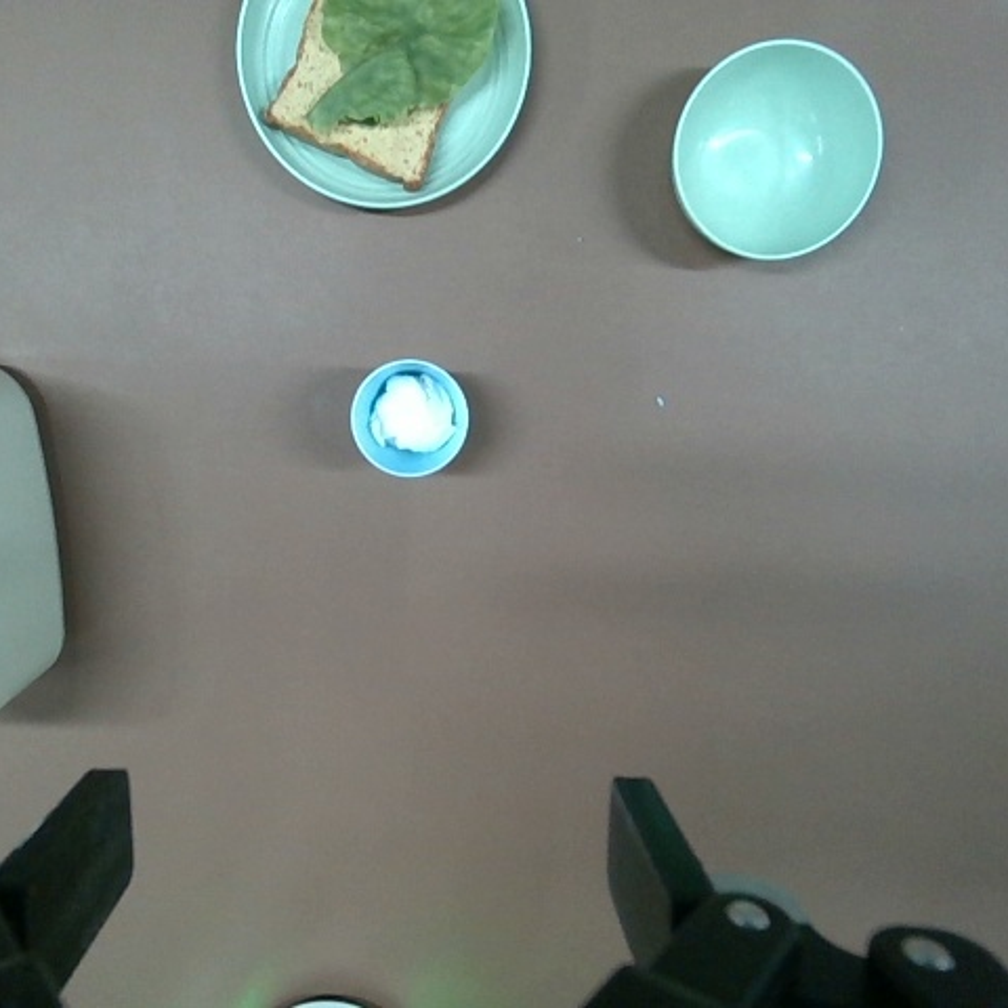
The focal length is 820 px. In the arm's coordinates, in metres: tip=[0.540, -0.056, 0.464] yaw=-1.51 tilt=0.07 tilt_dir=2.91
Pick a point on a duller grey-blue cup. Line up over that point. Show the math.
Duller grey-blue cup: pixel (410, 416)
Going straight down, the gripper lands at: (422, 498)
Error right in the image ≈ -0.007 m
Error up in the image ≈ 0.064 m
Image right, in the arm's axes = (cos(yaw), sin(yaw)) = (cos(-1.51), sin(-1.51)) = (0.061, -0.998)
Image up, in the arm's axes = (-sin(yaw), cos(yaw)) = (0.998, 0.061)
Move = error right × image right + error up × image up = -0.007 × (0.061, -0.998) + 0.064 × (0.998, 0.061) = (0.063, 0.011) m
Goal = tip + move = (0.540, -0.056) + (0.063, 0.011) = (0.603, -0.045) m
Length of the move = √(0.063² + 0.011²) = 0.064 m
Lined up before moving (within 0.02 m)? 0.064 ≥ 0.02, so no
